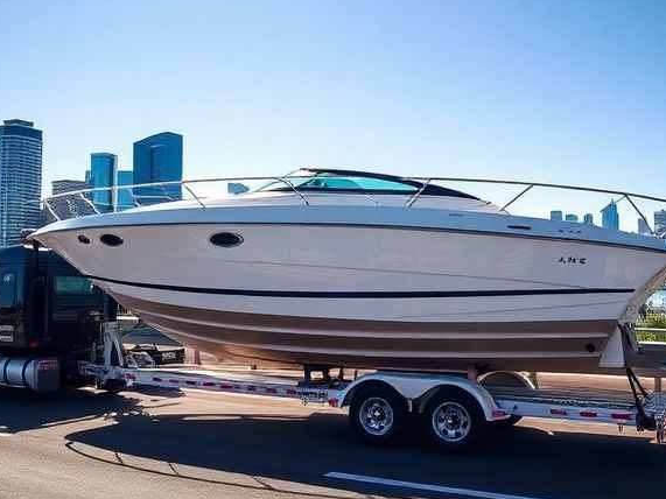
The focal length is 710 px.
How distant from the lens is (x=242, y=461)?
266 inches

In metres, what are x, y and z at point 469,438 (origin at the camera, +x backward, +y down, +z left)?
(-6.95, 1.86, -1.34)

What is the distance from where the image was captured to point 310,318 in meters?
7.85

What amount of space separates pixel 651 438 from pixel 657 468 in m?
1.46

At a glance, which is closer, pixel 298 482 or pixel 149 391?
pixel 298 482

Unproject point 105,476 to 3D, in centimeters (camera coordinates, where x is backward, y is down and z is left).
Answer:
(-613, 195, 195)

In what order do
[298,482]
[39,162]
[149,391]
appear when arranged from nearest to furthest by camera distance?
[298,482] → [149,391] → [39,162]

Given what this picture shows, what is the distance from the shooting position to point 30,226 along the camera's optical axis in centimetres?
1144

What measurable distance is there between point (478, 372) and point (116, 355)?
5055mm

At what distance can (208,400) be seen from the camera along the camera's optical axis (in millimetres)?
10540

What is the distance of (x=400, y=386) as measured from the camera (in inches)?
287

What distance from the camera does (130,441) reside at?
7637mm

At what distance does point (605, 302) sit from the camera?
6962mm

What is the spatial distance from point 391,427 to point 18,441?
3924mm

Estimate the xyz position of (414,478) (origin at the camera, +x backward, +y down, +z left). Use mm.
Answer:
(-6088, 1967, -702)

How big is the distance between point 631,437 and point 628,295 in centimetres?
192

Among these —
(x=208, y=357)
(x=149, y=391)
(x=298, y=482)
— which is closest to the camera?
(x=298, y=482)

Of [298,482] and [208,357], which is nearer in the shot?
[298,482]

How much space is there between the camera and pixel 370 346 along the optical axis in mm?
7772

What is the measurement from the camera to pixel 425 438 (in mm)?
7345

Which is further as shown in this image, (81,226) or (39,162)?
(39,162)

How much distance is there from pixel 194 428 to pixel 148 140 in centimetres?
794

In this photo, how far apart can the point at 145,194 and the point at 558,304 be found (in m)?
6.31
